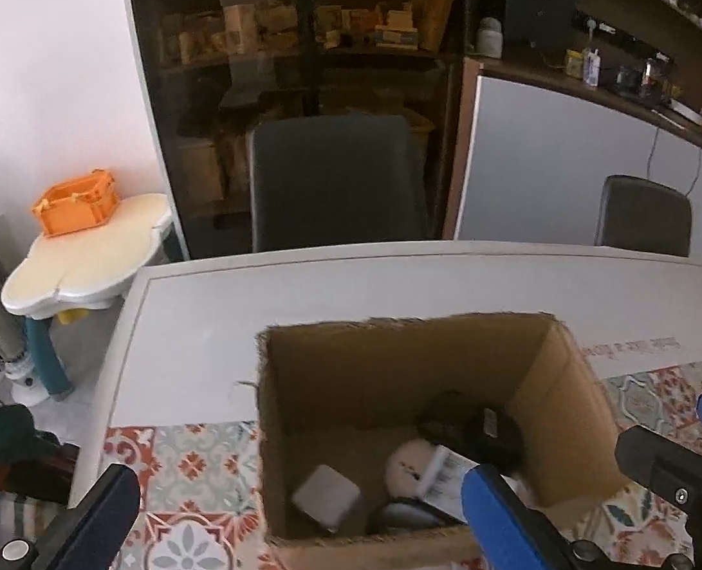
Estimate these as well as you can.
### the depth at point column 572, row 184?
Approximately 109.1 cm

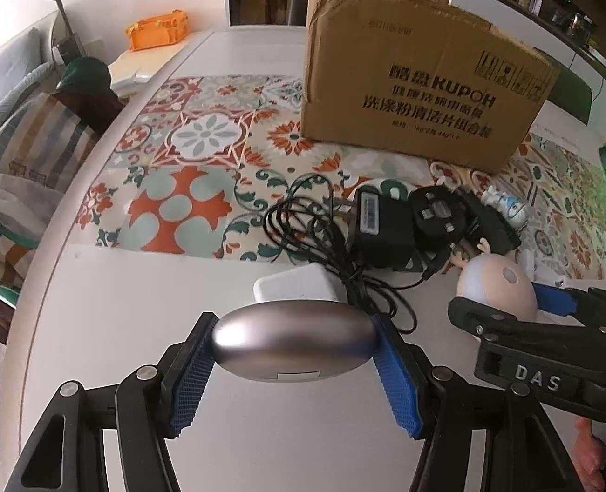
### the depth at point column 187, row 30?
Approximately 111.1 cm

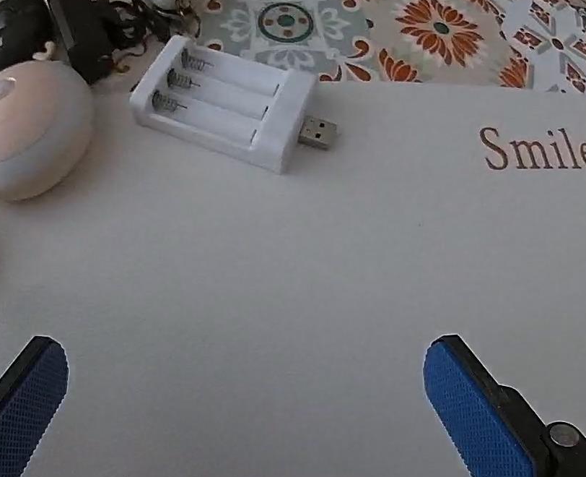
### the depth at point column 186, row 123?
Approximately 18.7 cm

